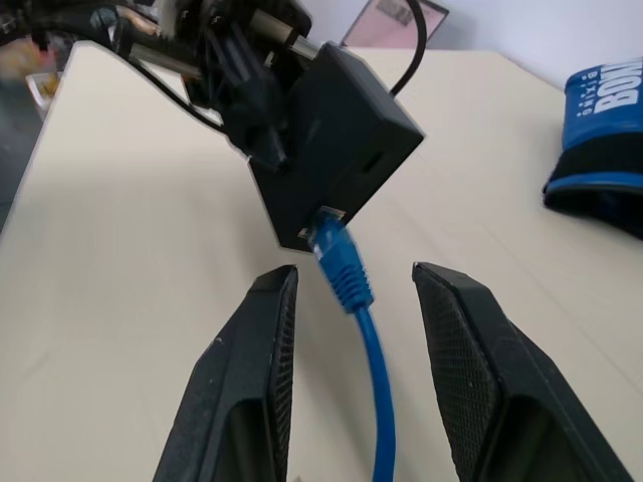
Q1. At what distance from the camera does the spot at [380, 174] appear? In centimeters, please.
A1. That's 13.5 cm.

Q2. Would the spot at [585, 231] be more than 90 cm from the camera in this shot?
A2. No

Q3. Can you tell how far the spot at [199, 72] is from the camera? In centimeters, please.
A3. That's 17.0 cm.

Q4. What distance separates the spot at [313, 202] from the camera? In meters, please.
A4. I'd say 0.138 m.

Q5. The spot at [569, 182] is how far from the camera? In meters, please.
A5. The depth is 0.374 m.

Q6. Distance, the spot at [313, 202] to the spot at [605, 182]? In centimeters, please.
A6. 33.6 cm

